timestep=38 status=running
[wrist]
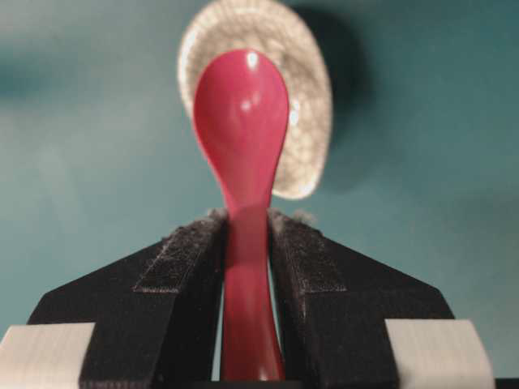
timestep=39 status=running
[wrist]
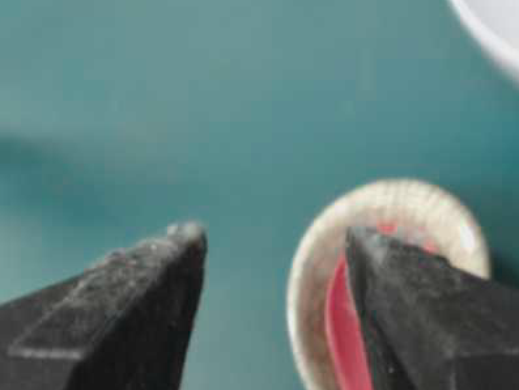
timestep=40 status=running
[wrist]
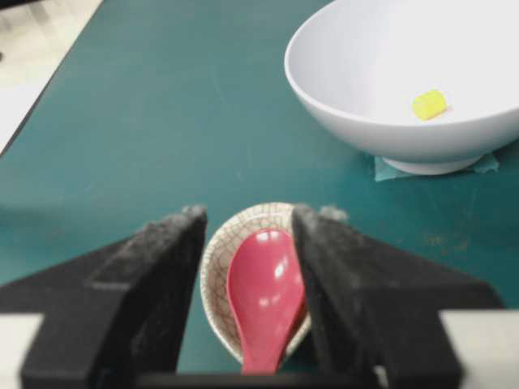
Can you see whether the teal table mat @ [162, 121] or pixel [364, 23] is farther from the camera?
The teal table mat @ [162, 121], it's more distant.

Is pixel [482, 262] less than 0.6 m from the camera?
Yes

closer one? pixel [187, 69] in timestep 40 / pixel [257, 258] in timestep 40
pixel [257, 258] in timestep 40

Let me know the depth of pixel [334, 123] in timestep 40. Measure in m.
Pixel [334, 123] in timestep 40 sits about 0.25 m away.

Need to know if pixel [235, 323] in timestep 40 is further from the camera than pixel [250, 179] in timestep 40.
No

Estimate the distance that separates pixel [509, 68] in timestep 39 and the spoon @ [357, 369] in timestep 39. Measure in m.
0.10 m

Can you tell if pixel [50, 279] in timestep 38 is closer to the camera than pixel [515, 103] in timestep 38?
No

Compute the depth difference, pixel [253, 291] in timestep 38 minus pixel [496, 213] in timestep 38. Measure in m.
About -0.09 m.

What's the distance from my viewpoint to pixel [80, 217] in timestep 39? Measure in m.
Looks like 0.35 m.

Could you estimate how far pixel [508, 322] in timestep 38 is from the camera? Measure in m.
0.24 m or so.

